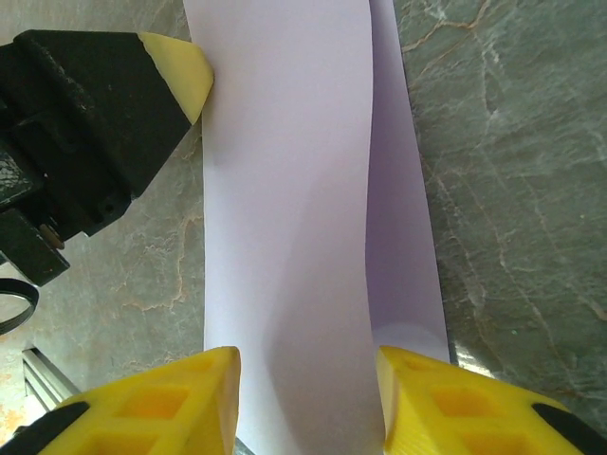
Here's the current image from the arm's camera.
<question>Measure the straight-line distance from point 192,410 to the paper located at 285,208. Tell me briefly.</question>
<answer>I'd say 0.089 m.</answer>
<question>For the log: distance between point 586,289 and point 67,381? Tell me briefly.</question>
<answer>0.485 m or so.</answer>
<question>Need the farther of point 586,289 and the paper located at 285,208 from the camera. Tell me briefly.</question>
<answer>The paper located at 285,208 lies farther out.</answer>
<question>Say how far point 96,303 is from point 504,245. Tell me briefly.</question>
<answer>Roughly 0.322 m in a straight line.</answer>
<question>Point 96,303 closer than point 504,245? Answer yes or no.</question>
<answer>no</answer>
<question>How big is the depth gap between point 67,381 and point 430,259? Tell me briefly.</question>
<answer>That's about 0.299 m.</answer>
